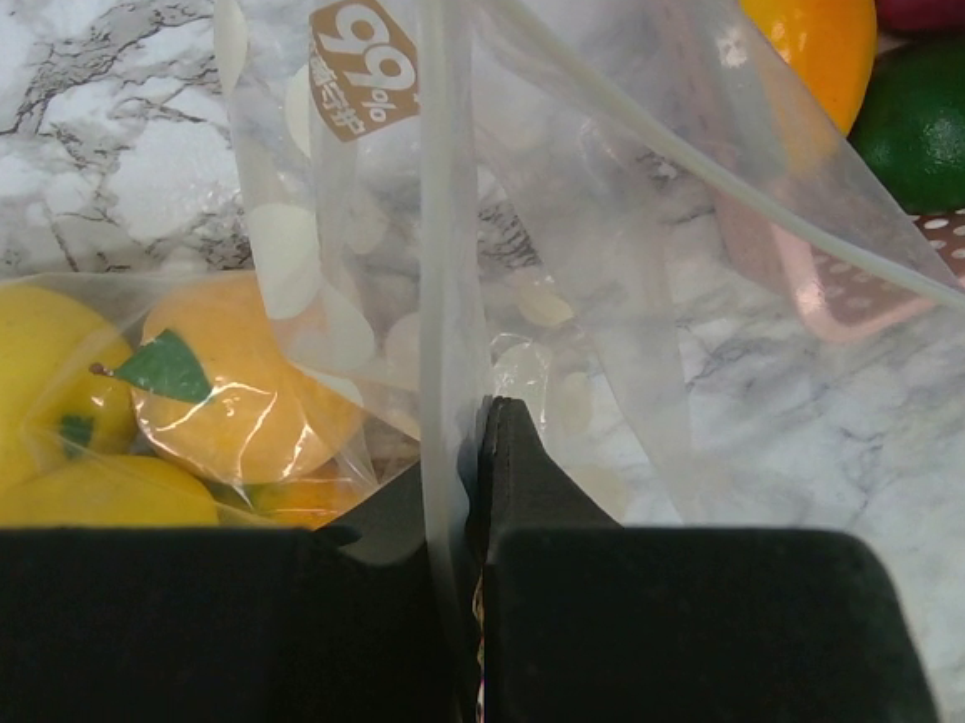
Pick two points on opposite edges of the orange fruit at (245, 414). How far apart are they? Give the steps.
Real span ≈ 7.3 cm
Endpoints: (158, 302), (295, 477)
Span in pixels = sqrt((295 - 158)^2 + (477 - 302)^2) = 222 px
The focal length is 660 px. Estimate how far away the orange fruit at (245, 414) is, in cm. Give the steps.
Depth = focal length * real span / span in pixels = 660 * 7.3 / 222 = 21.7 cm
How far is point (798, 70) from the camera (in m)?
0.225
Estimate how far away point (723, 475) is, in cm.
33.0
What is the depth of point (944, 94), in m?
0.237
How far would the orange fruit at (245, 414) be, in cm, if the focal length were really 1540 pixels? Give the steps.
Depth = focal length * real span / span in pixels = 1540 * 7.3 / 222 = 50.6 cm
